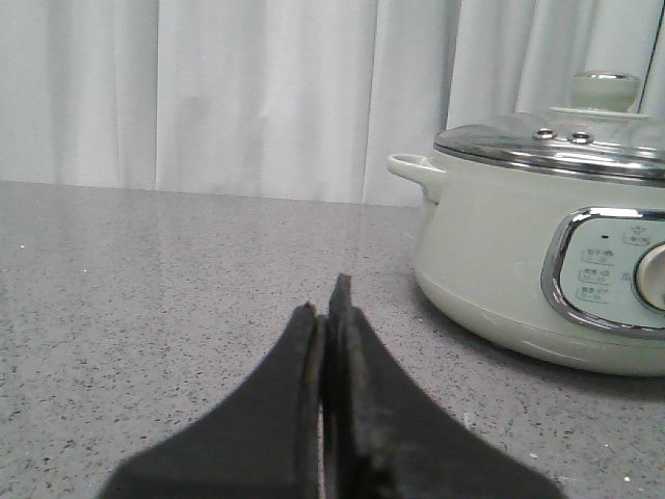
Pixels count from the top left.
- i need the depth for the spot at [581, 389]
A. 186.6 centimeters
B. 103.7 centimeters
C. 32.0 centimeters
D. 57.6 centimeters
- C. 32.0 centimeters
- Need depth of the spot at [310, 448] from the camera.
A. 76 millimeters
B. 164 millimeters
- A. 76 millimeters
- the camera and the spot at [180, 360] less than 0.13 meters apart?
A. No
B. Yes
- A. No
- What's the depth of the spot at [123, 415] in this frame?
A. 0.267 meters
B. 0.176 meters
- A. 0.267 meters
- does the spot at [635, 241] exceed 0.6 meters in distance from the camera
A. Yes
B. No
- B. No
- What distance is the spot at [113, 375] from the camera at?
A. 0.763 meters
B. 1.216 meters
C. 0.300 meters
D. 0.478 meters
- C. 0.300 meters
